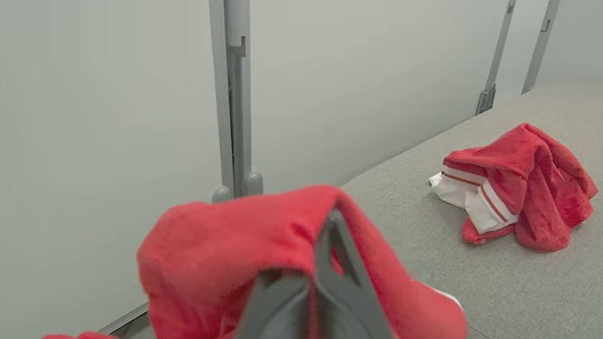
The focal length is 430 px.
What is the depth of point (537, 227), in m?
0.447
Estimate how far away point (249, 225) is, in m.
0.096
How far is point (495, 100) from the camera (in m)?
1.560
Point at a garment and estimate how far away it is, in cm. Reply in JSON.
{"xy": [516, 180], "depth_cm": 42.2}
